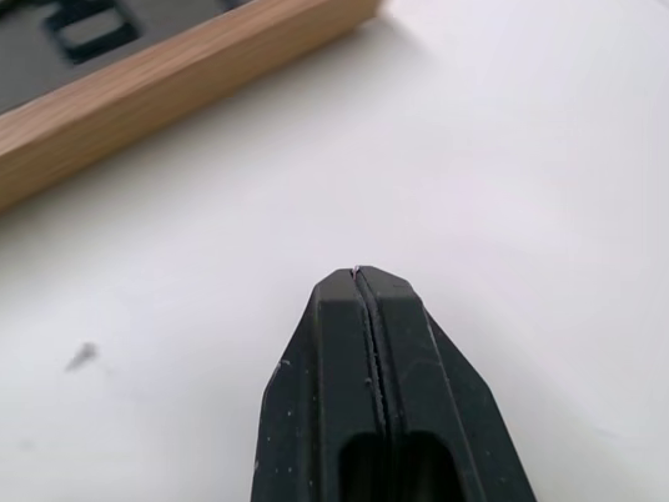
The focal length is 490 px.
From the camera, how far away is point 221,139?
5.16 inches

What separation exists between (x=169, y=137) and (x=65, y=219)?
1.32 inches

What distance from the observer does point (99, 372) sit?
10.3 cm

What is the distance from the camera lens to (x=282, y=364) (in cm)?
7.1

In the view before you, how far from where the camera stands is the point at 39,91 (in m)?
0.11

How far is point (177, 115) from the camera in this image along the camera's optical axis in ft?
0.42

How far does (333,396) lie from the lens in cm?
6.2

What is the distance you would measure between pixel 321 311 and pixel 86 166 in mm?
83

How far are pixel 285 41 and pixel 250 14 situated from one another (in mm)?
12

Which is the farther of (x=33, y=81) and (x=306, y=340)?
(x=33, y=81)

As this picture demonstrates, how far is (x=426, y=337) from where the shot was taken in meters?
0.07

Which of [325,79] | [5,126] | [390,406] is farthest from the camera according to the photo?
[325,79]

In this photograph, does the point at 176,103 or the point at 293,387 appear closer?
the point at 293,387

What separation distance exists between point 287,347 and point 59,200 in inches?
3.17

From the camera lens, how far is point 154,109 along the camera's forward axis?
121 mm

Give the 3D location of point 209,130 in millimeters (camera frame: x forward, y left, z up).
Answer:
(131, 34, 33)

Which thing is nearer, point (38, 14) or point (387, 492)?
point (387, 492)

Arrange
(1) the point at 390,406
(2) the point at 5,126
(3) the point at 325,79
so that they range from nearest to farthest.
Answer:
1. (1) the point at 390,406
2. (2) the point at 5,126
3. (3) the point at 325,79

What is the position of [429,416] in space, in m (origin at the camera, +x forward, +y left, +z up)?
(0.061, -0.011, -0.020)

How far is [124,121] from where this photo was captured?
11.8 centimetres

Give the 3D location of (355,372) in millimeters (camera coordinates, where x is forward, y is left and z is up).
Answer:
(65, -3, -16)
